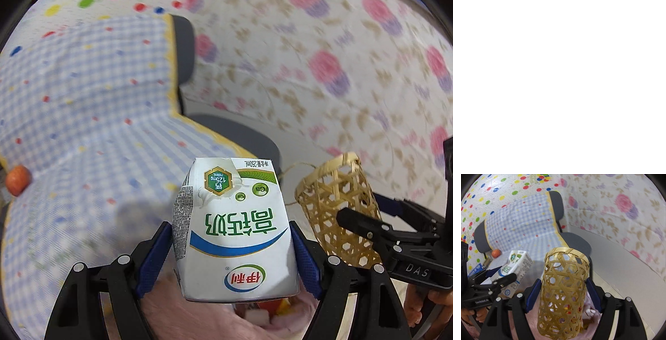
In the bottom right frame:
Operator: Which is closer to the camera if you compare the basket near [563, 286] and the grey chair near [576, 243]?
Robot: basket
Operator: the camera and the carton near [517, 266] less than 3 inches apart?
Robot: No
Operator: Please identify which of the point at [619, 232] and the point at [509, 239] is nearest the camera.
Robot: point at [619, 232]
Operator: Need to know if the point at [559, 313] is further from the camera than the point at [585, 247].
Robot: No
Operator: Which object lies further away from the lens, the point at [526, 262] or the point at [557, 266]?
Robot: point at [526, 262]
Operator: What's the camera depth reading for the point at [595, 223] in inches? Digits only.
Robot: 19.9
